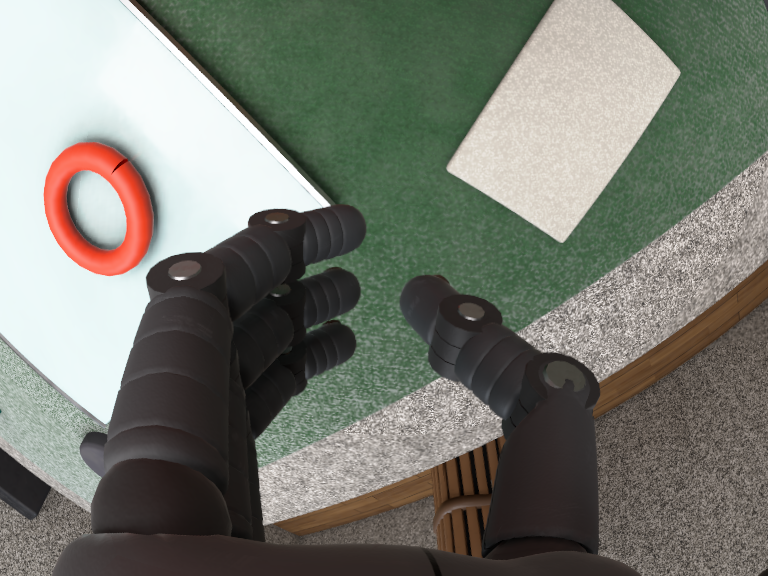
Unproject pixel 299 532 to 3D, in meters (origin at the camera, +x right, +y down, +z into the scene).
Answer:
(-0.609, 1.761, 2.427)

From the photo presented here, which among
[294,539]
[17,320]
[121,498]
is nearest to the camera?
[121,498]

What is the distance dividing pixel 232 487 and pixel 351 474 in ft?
1.821

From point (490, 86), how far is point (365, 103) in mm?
97

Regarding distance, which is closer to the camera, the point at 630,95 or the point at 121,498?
the point at 121,498

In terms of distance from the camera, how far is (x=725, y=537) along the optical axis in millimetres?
876

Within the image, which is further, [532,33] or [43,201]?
[43,201]

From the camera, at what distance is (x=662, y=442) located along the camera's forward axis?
1.363 m

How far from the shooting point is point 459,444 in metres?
0.513

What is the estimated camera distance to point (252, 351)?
9.6 cm

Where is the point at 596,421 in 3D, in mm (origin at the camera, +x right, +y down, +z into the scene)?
(1058, 665, 1694)

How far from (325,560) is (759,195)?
21.13 inches

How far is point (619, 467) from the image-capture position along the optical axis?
1442 mm

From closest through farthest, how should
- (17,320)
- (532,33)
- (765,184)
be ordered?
(532,33), (765,184), (17,320)

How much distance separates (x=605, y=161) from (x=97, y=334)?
0.571 meters

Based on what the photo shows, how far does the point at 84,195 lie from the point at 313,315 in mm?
338

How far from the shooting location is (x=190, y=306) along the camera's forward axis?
6.5cm

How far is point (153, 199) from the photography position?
1.000 ft

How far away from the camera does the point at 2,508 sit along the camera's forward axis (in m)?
1.029

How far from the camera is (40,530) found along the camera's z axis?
1139 mm

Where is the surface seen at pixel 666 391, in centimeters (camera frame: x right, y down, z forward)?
(135.0, 49.4, 150.7)

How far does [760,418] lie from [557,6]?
1839mm

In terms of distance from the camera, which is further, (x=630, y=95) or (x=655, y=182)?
(x=655, y=182)
